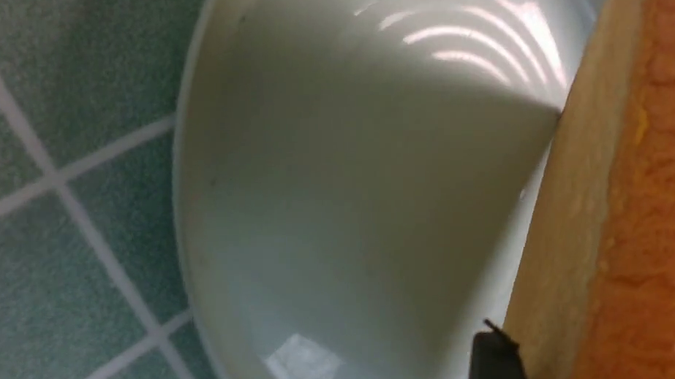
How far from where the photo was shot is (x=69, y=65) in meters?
0.121

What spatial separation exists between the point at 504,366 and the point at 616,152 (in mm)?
36

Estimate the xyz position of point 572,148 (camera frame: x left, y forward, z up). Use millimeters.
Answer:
(-53, 147, 9)

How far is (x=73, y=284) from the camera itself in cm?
12.4

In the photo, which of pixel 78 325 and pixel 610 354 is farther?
pixel 78 325

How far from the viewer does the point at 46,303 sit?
0.121 meters

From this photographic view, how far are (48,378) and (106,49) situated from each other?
6.1 cm

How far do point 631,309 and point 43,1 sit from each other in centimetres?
10.7

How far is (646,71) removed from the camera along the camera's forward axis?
9.7cm

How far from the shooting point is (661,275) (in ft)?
0.289

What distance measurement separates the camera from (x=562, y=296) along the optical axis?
10.8 cm

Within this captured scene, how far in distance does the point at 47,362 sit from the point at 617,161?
103 millimetres

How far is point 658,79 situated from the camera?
0.096 m

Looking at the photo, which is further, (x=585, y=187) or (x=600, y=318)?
(x=585, y=187)

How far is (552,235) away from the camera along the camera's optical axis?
0.463 feet

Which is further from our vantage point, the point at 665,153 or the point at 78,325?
the point at 78,325

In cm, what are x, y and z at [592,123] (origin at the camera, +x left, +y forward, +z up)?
(-4.9, 12.6, 1.3)

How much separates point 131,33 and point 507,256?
12.4 centimetres

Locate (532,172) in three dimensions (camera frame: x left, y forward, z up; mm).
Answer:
(-60, 200, 5)

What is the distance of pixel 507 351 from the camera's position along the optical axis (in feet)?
0.345
